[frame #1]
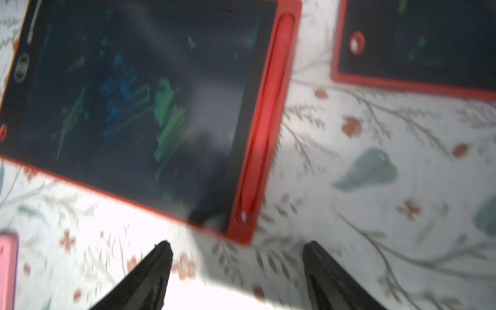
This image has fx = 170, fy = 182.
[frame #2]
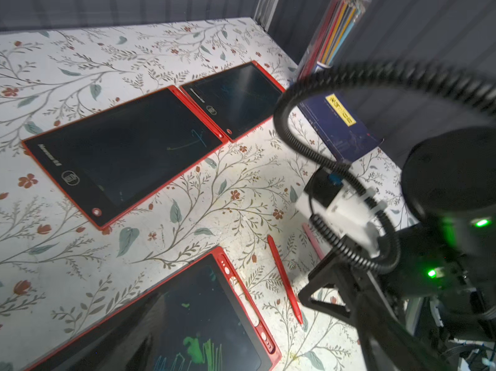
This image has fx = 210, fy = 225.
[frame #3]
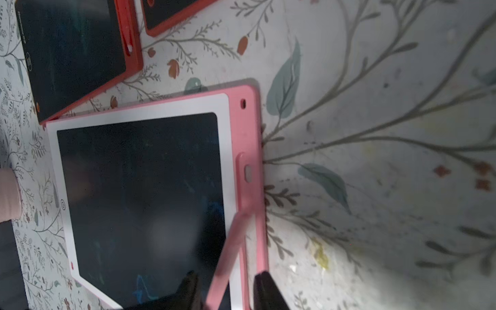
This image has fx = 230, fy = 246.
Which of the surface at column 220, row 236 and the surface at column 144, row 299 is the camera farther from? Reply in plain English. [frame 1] Between the surface at column 220, row 236 and the surface at column 144, row 299, the greater distance from the camera belongs to the surface at column 220, row 236.
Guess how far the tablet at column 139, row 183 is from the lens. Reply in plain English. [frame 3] The distance from the camera to the tablet at column 139, row 183 is 171 millimeters.
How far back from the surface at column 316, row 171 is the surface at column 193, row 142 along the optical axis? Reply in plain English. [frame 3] The surface at column 193, row 142 is more remote from the camera than the surface at column 316, row 171 by 31 millimeters.
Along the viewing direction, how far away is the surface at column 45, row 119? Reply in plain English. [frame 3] Looking through the camera, the surface at column 45, row 119 is about 250 millimeters away.
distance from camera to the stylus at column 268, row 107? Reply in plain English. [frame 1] The stylus at column 268, row 107 has a depth from the camera of 102 millimeters.
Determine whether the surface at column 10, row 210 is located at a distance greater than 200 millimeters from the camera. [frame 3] yep
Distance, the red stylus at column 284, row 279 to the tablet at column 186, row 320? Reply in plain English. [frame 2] The red stylus at column 284, row 279 and the tablet at column 186, row 320 sit about 131 millimeters from each other.
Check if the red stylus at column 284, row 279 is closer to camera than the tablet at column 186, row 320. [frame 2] nope
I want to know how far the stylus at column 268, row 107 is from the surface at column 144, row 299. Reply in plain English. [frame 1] The real-world distance between the stylus at column 268, row 107 and the surface at column 144, row 299 is approximately 102 millimeters.
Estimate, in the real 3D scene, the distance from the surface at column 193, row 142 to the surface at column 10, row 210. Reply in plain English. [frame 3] Between the surface at column 193, row 142 and the surface at column 10, row 210, the distance is 442 millimeters.
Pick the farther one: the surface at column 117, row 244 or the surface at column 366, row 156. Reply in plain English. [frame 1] Of the pair the surface at column 117, row 244 and the surface at column 366, row 156, the one farther out is the surface at column 117, row 244.
